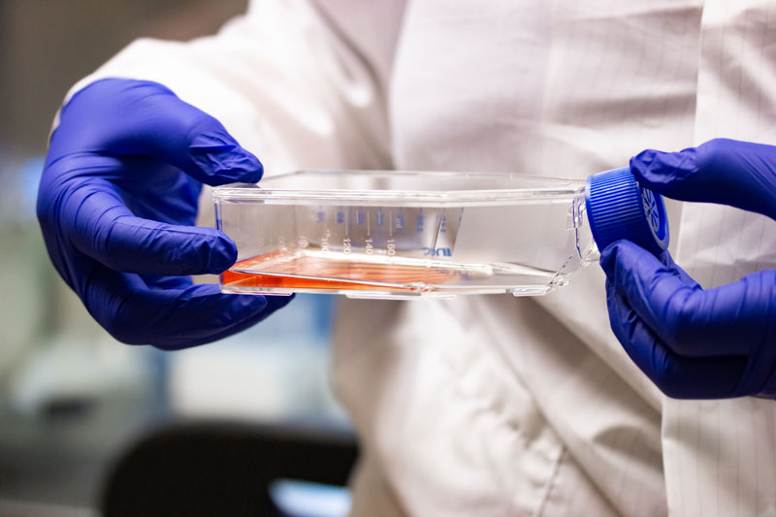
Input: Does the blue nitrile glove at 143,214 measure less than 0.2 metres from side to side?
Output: yes
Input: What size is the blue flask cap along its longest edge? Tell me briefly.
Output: Somewhere around 0.043 metres.
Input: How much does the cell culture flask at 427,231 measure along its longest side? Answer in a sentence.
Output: That's around 0.206 metres.
